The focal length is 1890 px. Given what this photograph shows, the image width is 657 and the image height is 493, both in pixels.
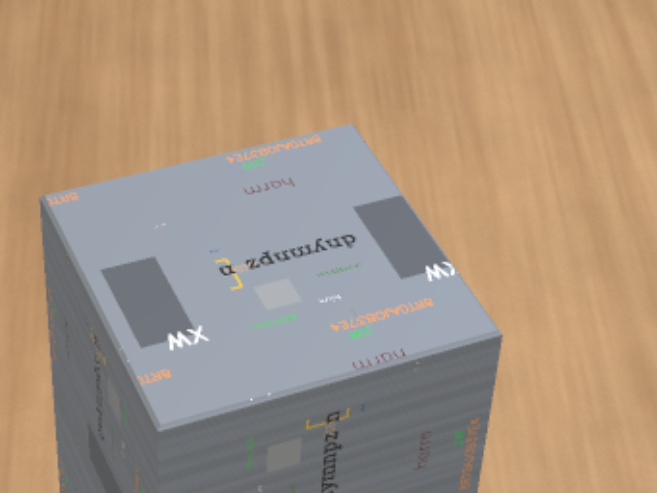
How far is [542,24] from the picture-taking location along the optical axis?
632 millimetres

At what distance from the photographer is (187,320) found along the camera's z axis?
0.34 metres

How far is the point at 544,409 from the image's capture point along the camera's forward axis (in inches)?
19.63

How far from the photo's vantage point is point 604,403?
1.644 feet
